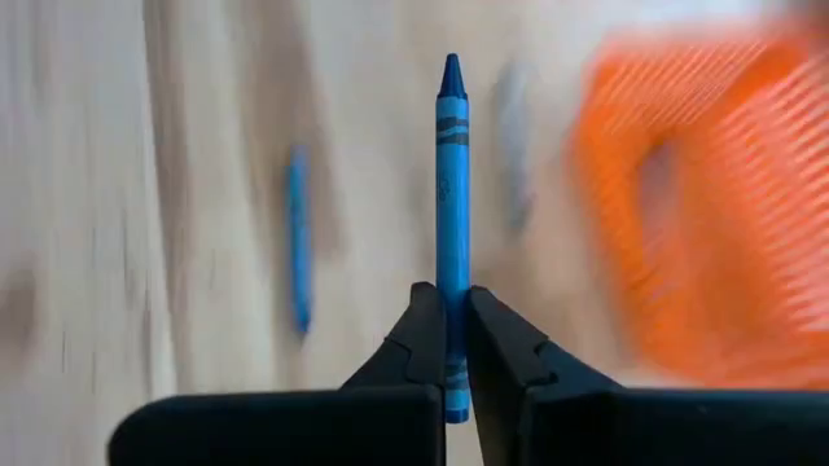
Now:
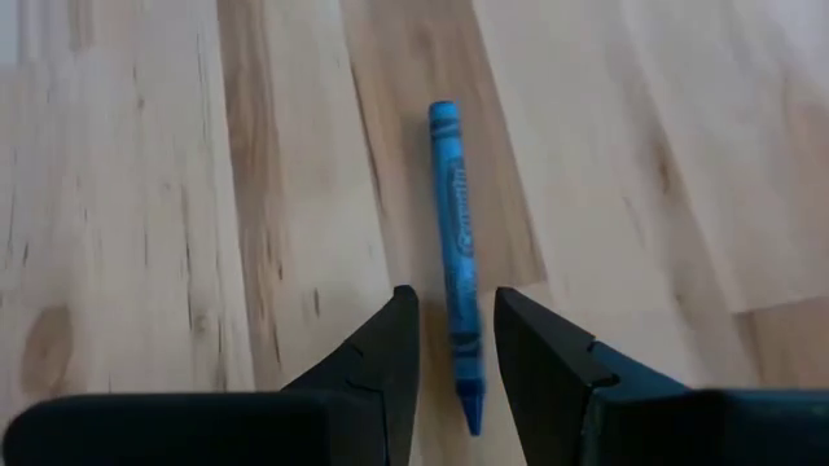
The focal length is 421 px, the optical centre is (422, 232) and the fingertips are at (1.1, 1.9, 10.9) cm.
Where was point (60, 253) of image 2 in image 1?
[25, 242]
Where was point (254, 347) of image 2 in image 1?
[171, 313]
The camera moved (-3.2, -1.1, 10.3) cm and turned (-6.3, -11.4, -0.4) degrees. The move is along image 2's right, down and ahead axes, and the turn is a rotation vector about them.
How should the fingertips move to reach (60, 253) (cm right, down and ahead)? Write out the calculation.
In image 1: (25, 242)
Lens distortion: small
With the camera's turn undone = (25, 242) rotated by (6.3, 11.4, 0.4) degrees = (159, 195)
Parallax in x = 159 − 60 = 99 px
Pixels from centre = 159 − 422 = -263 px
Depth = (focal length × move right − pixels from centre × move ahead) / parallax = (421 × (-3.2) − (-263) × 10.3) / 99 = (-1347.2 − (-2708.9)) / 99 = 1361.7 / 99 = 13.8 cm
Right of the camera ≈ -12.1 cm
Down from the camera ≈ 0.7 cm
From the fingertips = (right, down, depth) − fingertips = (-12.1, 0.7, 13.8) − (1.1, 1.9, 10.9) = (-13.2, -1.2, 2.9) cm
Between the fingers? no
